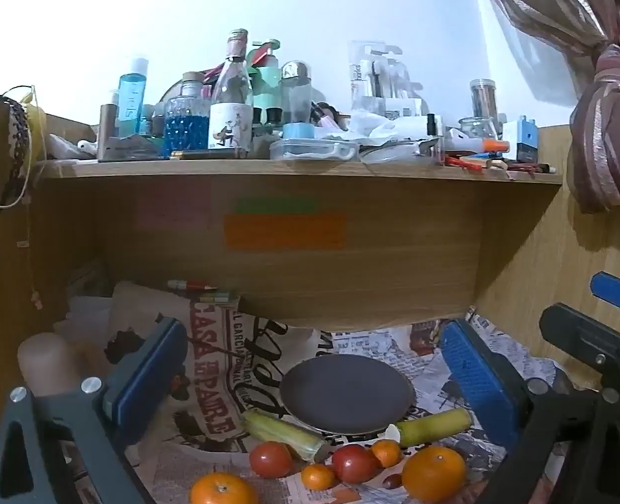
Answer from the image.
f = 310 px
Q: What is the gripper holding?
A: Nothing.
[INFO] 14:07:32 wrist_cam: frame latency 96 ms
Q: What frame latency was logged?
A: 96 ms
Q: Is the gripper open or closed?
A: It's open.
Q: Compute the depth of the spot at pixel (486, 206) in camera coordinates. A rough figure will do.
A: Maybe 56 cm.
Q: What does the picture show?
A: Gripper jaws with blue pads face a dark round plate and some fruit and vegetables on newspaper, beneath a wooden shelf crowded with bottles and toiletries.
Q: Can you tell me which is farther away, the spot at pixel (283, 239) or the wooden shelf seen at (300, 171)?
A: That would be the spot at pixel (283, 239).
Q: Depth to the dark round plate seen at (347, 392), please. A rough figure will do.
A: It's roughly 43 cm from the lens.
